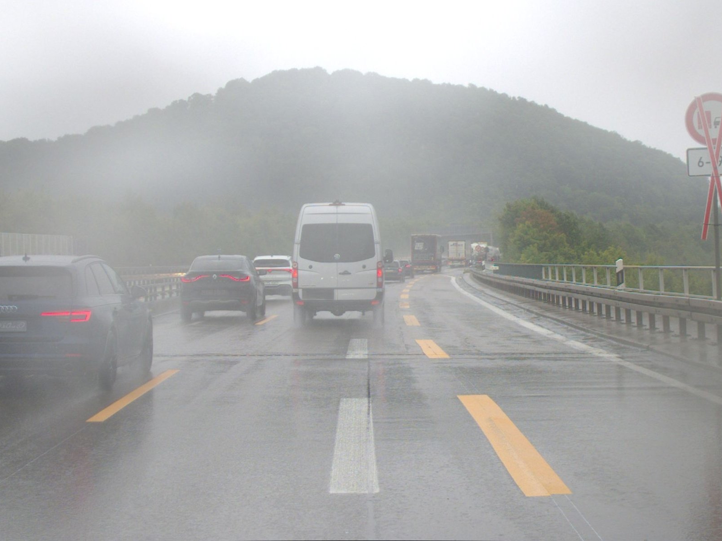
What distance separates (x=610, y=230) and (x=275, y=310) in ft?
38.0

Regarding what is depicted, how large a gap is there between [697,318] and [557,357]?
6.59 feet

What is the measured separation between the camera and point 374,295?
105 feet

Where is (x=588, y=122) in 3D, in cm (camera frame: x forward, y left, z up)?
(2171, -320, 206)

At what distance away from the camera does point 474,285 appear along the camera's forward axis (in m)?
22.1

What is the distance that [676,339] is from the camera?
21.6 metres

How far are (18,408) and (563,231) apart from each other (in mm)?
9523

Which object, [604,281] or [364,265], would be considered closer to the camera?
[604,281]

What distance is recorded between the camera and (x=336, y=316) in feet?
106

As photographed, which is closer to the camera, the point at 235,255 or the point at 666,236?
the point at 666,236

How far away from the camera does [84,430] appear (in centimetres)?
1477

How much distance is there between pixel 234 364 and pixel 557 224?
15.2 meters

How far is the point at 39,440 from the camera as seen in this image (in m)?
12.1

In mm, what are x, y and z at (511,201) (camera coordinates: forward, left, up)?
(21789, -2124, 966)

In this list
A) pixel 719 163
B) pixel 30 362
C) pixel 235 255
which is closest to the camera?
pixel 30 362

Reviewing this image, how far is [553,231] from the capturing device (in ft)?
71.3

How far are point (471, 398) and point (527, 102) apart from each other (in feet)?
25.5

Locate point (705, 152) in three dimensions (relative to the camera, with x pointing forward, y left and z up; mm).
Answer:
(21464, -4787, 1631)

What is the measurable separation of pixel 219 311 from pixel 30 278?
827 inches

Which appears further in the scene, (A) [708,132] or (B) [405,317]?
(B) [405,317]

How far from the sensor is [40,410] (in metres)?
14.7

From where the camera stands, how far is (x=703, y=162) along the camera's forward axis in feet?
70.4

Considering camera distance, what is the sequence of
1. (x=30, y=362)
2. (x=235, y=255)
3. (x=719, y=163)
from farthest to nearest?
(x=235, y=255) → (x=719, y=163) → (x=30, y=362)
